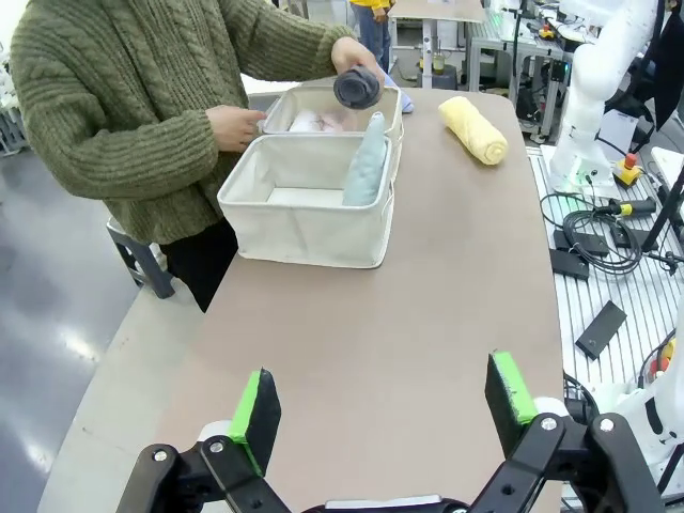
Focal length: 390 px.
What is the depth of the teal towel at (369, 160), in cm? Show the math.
Physical size ≈ 5.2 cm
Edges: (354, 157), (383, 163)
Size in the image = √((383 − 354)² + (163 − 157)²) = 30 px
Depth = focal length × physical size / size in the image = 390 × 5.2 / 30 = 67.6 cm
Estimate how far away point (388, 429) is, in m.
0.49
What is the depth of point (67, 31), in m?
0.42
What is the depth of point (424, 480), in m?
0.44
